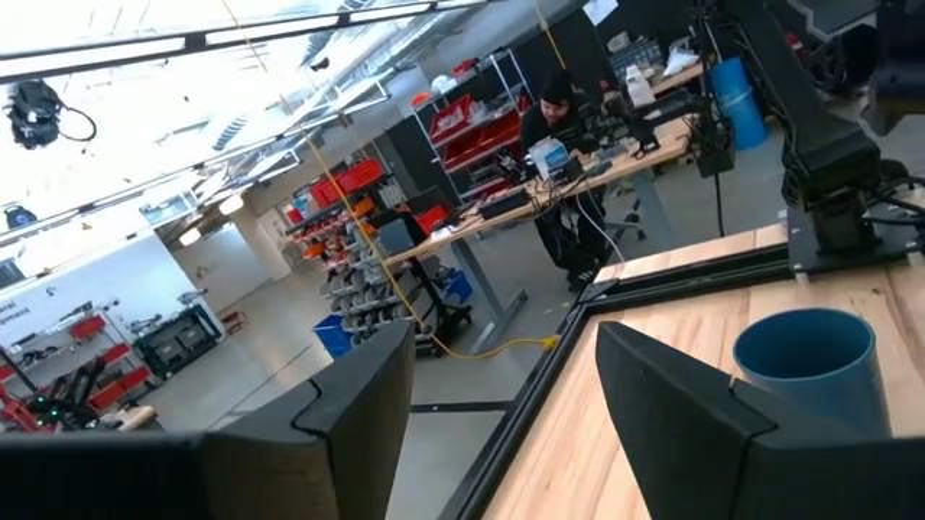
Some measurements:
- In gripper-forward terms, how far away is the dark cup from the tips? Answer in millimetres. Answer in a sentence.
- That'd be 233 mm.
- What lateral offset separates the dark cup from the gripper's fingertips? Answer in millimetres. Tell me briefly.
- From here, 263 mm to the right.
